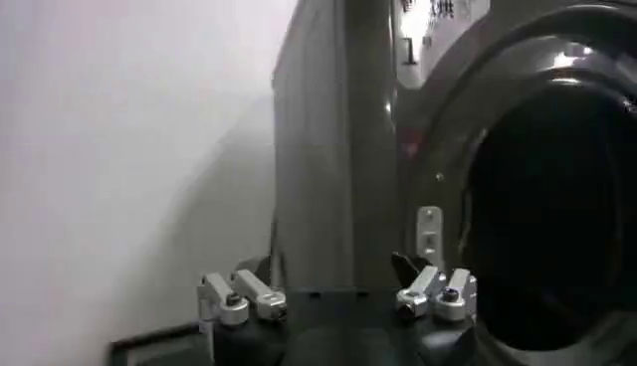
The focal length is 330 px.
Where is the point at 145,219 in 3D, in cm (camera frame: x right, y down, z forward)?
(-49.9, 9.2, 94.1)

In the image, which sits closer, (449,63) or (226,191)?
(449,63)

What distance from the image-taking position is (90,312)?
34.48 inches

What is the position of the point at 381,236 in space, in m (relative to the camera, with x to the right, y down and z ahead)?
(0.071, 0.056, 0.374)

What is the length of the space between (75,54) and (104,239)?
1.620ft

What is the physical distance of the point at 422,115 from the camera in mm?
380

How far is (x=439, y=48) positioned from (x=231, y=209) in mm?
799

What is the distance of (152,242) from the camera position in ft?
3.104

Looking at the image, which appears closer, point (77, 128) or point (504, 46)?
point (504, 46)

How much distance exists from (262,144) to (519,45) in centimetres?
76.2

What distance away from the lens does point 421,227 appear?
39.1 cm

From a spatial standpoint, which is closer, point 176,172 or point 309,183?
point 309,183

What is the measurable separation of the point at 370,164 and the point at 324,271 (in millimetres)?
192

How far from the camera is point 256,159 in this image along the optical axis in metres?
1.040

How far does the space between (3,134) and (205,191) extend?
1.599 ft

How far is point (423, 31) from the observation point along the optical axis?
37.5 cm

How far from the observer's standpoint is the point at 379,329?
13.5 centimetres

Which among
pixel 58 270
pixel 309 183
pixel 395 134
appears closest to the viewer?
pixel 395 134

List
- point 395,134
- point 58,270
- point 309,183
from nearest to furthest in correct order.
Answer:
point 395,134 < point 309,183 < point 58,270

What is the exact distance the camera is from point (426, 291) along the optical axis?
155 millimetres

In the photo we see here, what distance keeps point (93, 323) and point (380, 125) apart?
952 millimetres

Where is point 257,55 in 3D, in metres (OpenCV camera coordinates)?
(-0.197, -0.418, 1.036)

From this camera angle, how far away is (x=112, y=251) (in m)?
0.905
